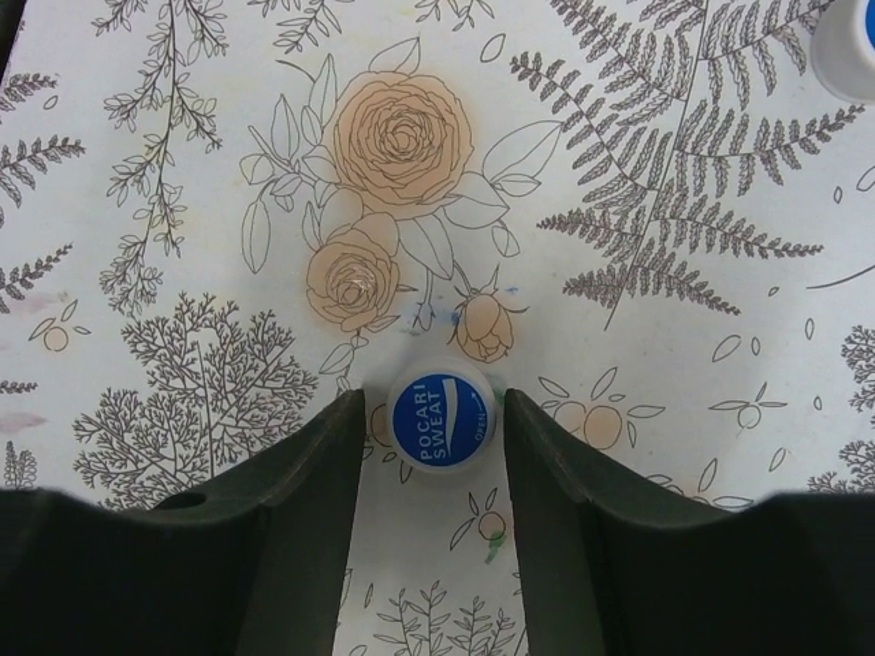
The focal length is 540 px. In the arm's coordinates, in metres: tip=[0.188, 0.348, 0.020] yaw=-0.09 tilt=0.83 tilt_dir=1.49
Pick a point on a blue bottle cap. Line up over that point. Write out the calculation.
Blue bottle cap: at (442, 399)
Spot straight below the gripper: (433, 403)
Gap right in the image ≈ 0.003 m
Gap up in the image ≈ 0.003 m
Image right, in the arm's axes = (cos(yaw), sin(yaw)) = (cos(-0.09), sin(-0.09)) = (0.996, -0.090)
Image up, in the arm's axes = (-sin(yaw), cos(yaw)) = (0.090, 0.996)
Move = gap right · image right + gap up · image up = 0.003 · (0.996, -0.090) + 0.003 · (0.090, 0.996) = (0.003, 0.003) m
New position = tip + move = (0.188, 0.348) + (0.003, 0.003) = (0.191, 0.351) m
Length of the move = √(0.003² + 0.003²) = 0.004 m
Lined up already (within 0.02 m)? 0.004 < 0.02, so yes
